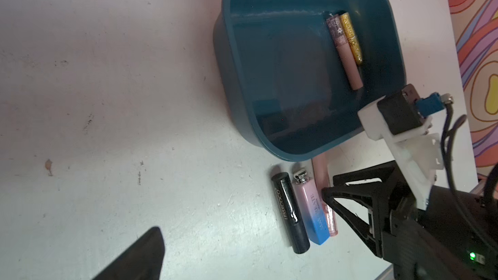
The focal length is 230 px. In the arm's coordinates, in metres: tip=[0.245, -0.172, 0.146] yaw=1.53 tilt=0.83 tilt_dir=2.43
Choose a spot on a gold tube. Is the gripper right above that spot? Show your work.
Gold tube: pixel (352, 36)
Where the gripper would land: (189, 190)
Offset right in the image ≈ 0.211 m
Offset up in the image ≈ 0.182 m
Image right, in the arm's axes = (cos(yaw), sin(yaw)) = (cos(1.53), sin(1.53)) = (0.041, 0.999)
Image up, in the arm's axes = (-sin(yaw), cos(yaw)) = (-0.999, 0.041)
Move = offset right × image right + offset up × image up = 0.211 × (0.041, 0.999) + 0.182 × (-0.999, 0.041) = (-0.173, 0.218) m
Goal = tip + move = (0.245, -0.172) + (-0.173, 0.218) = (0.072, 0.046) m
Distance to move = √((-0.173)² + 0.218²) = 0.278 m
Lined up (within 0.02 m)? 0.278 ≥ 0.02, so no
